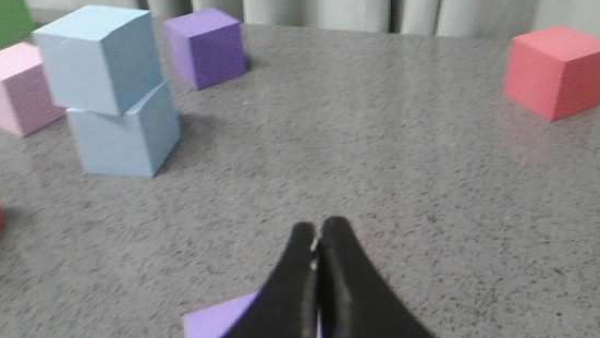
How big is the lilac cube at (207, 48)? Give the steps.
Physical size ≈ 8.0 cm
Edges: (199, 11), (215, 83)
Apparent size = √((215 − 199)² + (83 − 11)²) = 74 px
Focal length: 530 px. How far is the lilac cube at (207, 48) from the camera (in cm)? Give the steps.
Distance = focal length × physical size ÷ apparent size = 530 × 8.0 ÷ 74 = 57.3 cm
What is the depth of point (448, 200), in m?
0.400
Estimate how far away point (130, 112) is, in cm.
41.0
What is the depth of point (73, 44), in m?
0.382
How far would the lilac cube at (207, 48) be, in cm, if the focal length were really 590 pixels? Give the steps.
Distance = focal length × physical size ÷ apparent size = 590 × 8.0 ÷ 74 = 63.8 cm
